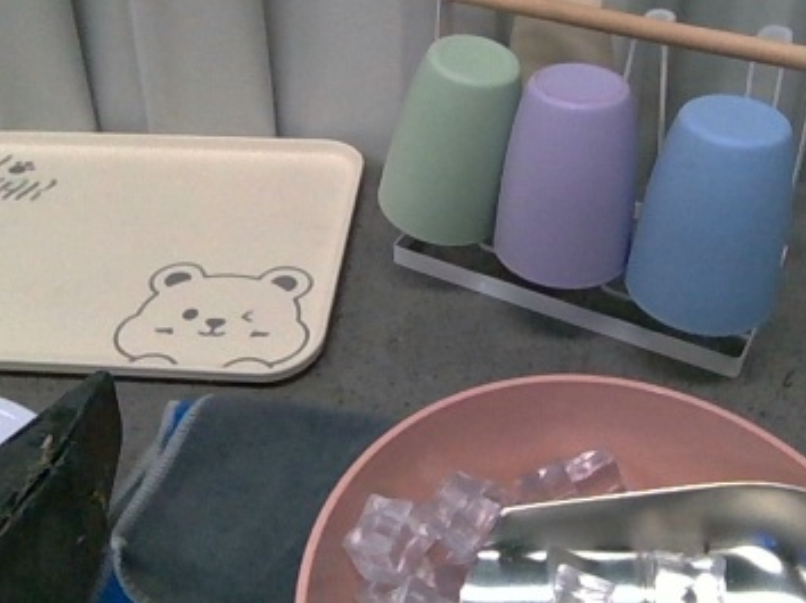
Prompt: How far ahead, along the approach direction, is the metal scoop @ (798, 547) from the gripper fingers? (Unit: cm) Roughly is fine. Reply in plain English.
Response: Ignoring sideways offset, the metal scoop @ (798, 547) is ahead of the fingertips along the gripper's axis by 12cm.

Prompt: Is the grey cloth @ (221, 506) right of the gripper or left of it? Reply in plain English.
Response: For alignment with the grey cloth @ (221, 506), the direction of travel is left.

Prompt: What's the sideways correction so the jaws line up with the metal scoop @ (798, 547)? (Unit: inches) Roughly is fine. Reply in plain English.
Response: The TCP must translate sideways to align with the metal scoop @ (798, 547), by 5in to the right.

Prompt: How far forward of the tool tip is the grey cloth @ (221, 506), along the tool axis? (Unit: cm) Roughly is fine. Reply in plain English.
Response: The fingertips would come level with the grey cloth @ (221, 506) after a forward move of 22cm.

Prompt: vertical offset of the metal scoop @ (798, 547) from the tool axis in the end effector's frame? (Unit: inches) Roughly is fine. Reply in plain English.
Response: The up/down move of the end effector in its own frame that lines it up with the metal scoop @ (798, 547) is 7in down.

